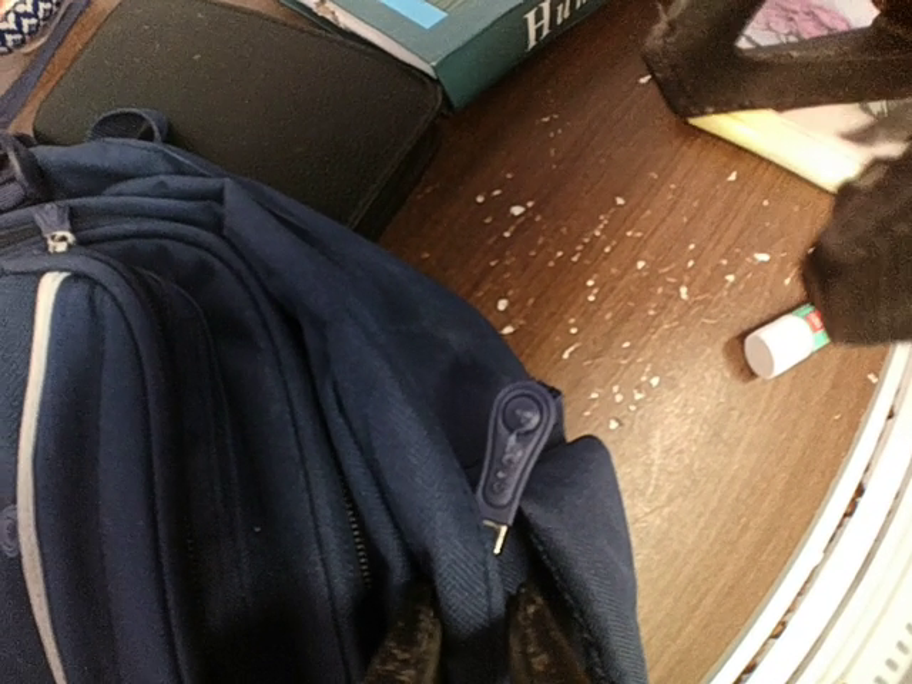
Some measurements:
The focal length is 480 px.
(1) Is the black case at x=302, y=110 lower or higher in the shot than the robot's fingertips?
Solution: Higher.
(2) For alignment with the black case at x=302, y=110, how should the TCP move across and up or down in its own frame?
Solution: Left: 6.4 centimeters and up: 10.6 centimeters.
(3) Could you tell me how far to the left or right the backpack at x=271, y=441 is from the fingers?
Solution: Left: 4.4 centimeters.
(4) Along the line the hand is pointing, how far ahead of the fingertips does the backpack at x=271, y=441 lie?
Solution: 1.7 centimeters.
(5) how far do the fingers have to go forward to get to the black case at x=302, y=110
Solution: 11.8 centimeters.
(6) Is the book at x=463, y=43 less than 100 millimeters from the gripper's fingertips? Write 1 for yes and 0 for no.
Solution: 0
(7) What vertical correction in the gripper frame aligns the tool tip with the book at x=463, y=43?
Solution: Up: 12.9 centimeters.
